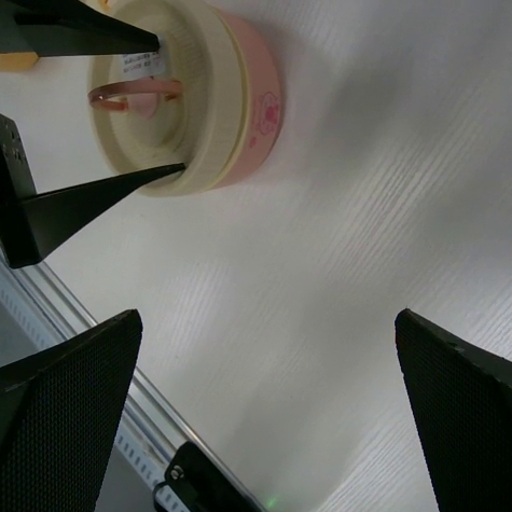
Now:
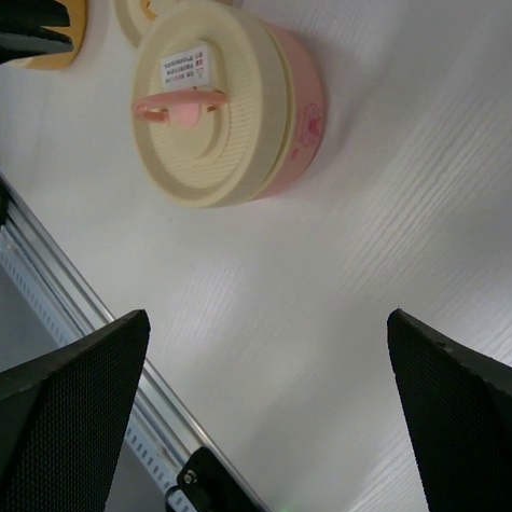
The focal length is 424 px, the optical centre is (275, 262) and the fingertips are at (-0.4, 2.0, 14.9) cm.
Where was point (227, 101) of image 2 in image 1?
[184, 90]
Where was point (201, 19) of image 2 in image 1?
[155, 6]
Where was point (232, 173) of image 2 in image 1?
[190, 161]
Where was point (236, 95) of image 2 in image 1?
[192, 83]
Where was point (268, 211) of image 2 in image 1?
[234, 200]
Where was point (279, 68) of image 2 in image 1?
[233, 55]
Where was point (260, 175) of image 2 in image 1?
[218, 162]
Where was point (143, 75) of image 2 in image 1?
[102, 65]
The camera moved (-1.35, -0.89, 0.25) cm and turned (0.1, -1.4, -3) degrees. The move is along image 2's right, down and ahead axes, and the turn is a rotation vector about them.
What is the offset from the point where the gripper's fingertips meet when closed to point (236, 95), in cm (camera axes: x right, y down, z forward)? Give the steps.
In image 1: (192, 83)
Lens distortion: small
Without the rotation = (192, 83) rotated by (-0.1, 1.4, 3) degrees = (212, 81)
Parallax in x = 212 - 236 = -24 px
Pixels from centre = 212 - 275 = -63 px
Depth = (focal length * move right - pixels from centre * move ahead) / parallax = (424 * (-1.35) - (-63) * 0.25) / (-24) = (-572.4 - (-15.75)) / (-24) = -556.65 / (-24) = 23.2 cm
Right of the camera = (x - centre x) * depth / focal length = (236 - 275) * 23.2 / 424 = -2.1 cm
Down from the camera = (y - centre y) * depth / focal length = (95 - 262) * 23.2 / 424 = -9.1 cm
From the fingertips = (right, down, depth) - fingertips = (-2.1, -9.1, 23.2) - (-0.4, 2.0, 14.9) = (-1.7, -11.1, 8.3) cm
Between the fingers? no
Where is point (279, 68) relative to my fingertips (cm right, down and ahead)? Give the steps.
In image 1: (233, 55)
Lens distortion: small
Without the rotation = (233, 55) rotated by (-0.1, 1.4, 3) degrees = (254, 55)
Parallax in x = 254 - 279 = -25 px
Pixels from centre = 254 - 275 = -21 px
Depth = (focal length * move right - pixels from centre * move ahead) / parallax = (424 * (-1.35) - (-21) * 0.25) / (-25) = (-572.4 - (-5.25)) / (-25) = -567.15 / (-25) = 22.7 cm
Right of the camera = (x - centre x) * depth / focal length = (279 - 275) * 22.7 / 424 = 0.2 cm
Down from the camera = (y - centre y) * depth / focal length = (68 - 262) * 22.7 / 424 = -10.4 cm
From the fingertips = (right, down, depth) - fingertips = (0.2, -10.4, 22.7) - (-0.4, 2.0, 14.9) = (0.6, -12.4, 7.8) cm
Between the fingers? no
